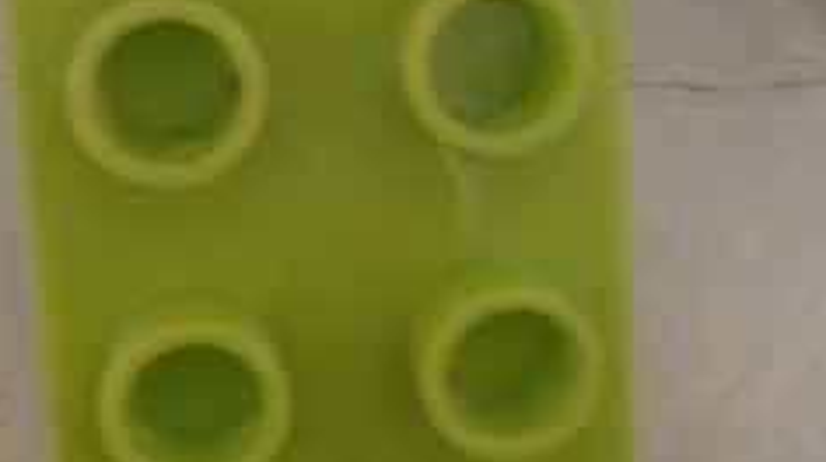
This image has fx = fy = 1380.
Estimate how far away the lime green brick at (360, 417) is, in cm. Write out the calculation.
True size ~ 3.1 cm
Edge pixels: (54, 428), (628, 409)
Apparent size = sqrt((628 - 54)**2 + (428 - 409)**2) = 574 px
Depth = focal length * true size / apparent size = 1380 * 3.1 / 574 = 7.5 cm
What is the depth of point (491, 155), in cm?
7.0
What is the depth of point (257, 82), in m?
0.07
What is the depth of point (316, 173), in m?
0.07
